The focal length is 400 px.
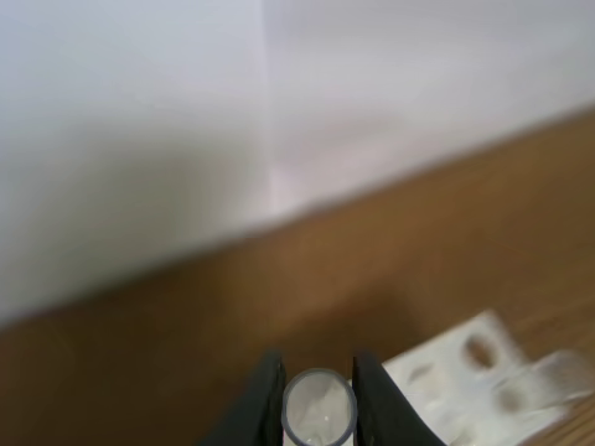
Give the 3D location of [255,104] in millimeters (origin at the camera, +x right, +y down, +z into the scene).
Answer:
(-24, -69, 235)

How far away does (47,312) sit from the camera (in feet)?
0.975

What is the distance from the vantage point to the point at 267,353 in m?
0.276

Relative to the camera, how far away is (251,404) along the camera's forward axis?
0.233ft

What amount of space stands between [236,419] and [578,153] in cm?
43.1

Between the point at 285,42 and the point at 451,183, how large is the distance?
214mm

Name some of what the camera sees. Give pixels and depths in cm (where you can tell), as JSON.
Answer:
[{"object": "rack", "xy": [472, 369], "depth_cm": 18.5}, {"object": "clear test tube", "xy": [319, 410]}]

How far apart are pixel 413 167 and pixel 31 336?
1.074ft

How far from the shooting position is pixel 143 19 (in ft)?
0.572

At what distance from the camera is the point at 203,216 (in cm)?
29.4

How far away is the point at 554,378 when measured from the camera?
26.5 centimetres

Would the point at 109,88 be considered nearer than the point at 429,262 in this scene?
Yes

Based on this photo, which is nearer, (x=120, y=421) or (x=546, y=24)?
(x=120, y=421)

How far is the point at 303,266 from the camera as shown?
31.4 cm

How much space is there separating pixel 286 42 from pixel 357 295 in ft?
0.594

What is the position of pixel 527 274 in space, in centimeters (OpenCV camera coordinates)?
(18.2, 4.1, 30.8)

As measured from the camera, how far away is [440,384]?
0.181 m

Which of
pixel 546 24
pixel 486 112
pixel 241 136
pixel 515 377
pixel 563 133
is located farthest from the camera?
pixel 563 133
